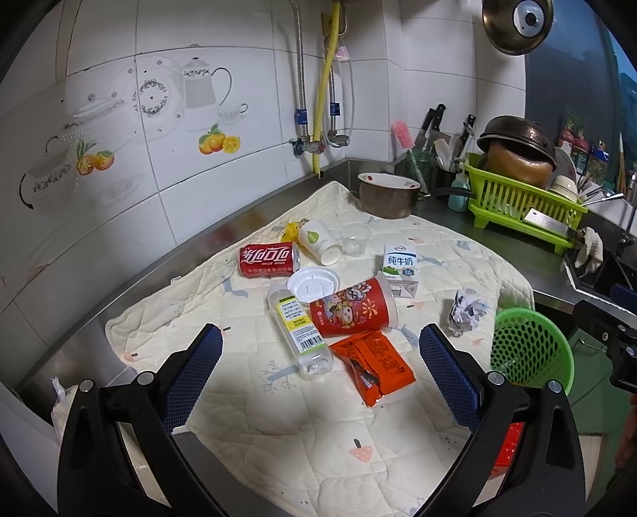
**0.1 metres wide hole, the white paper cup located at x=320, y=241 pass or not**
Yes.

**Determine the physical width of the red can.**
Roughly 0.064 metres.

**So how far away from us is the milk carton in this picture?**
Roughly 0.411 metres from the viewpoint.

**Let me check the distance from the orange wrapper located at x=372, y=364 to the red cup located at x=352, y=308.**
They're about 0.081 metres apart.

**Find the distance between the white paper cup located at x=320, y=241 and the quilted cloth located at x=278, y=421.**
Around 0.332 metres.

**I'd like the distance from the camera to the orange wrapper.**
Roughly 0.287 metres from the viewpoint.

